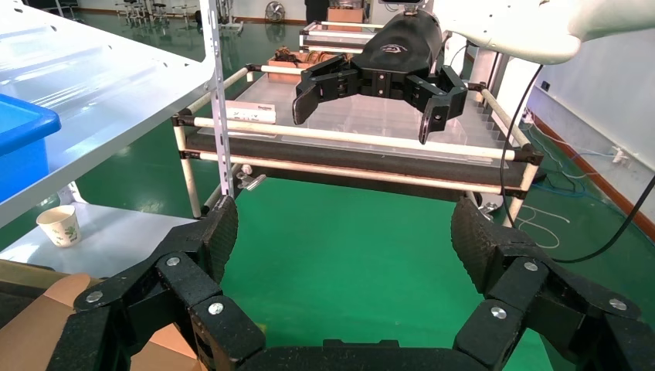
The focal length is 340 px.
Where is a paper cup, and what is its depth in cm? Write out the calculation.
Position in the image: (58, 219)
Edges: (54, 208), (63, 246)
Span in the image = √((63 - 54)² + (246 - 208)²) = 39 px
Real span ≈ 9.0 cm
Depth = focal length · real span / span in the image = 340 · 9.0 / 39 = 78.5 cm
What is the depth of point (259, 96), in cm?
122.7
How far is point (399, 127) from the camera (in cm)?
112.2
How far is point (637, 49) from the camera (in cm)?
216.5
